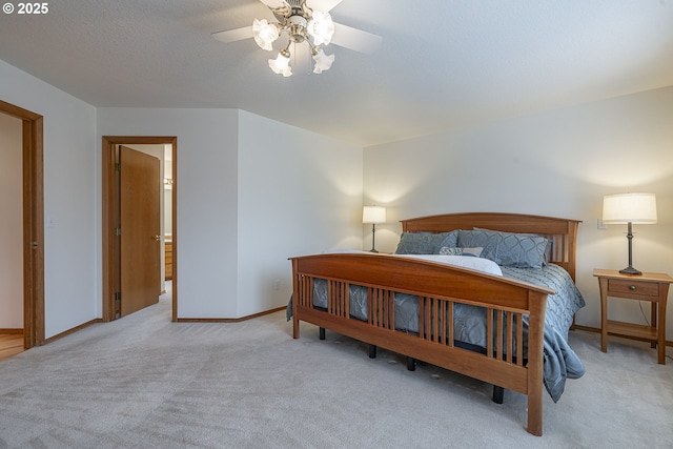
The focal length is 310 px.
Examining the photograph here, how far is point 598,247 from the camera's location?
119 inches

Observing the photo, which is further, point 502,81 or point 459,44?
point 502,81

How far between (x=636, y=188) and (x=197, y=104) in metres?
4.38

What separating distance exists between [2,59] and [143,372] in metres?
2.57

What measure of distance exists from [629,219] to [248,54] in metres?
3.25

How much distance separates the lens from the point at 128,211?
363cm

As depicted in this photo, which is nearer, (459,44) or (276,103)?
(459,44)

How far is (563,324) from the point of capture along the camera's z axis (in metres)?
2.03

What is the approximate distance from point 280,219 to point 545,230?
117 inches

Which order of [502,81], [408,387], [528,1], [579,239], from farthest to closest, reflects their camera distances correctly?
[579,239], [502,81], [408,387], [528,1]

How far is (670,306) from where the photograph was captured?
272 cm

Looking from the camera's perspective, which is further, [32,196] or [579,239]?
[579,239]

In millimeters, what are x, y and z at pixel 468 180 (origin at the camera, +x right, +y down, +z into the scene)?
(1675, -561, 3875)

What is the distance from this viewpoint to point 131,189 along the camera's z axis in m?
3.68

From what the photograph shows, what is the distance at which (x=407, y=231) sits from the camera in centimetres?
428

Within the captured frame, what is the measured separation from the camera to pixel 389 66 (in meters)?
2.36

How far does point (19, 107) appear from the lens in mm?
2457

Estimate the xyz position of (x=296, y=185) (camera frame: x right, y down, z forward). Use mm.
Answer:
(-530, -509, 3996)

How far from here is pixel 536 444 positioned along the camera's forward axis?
1487 millimetres

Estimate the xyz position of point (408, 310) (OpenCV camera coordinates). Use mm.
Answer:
(497, 595, 2107)

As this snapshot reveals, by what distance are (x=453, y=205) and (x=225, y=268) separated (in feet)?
9.57

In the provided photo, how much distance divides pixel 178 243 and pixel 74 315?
45.8 inches

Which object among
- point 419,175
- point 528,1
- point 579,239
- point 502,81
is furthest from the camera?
point 419,175
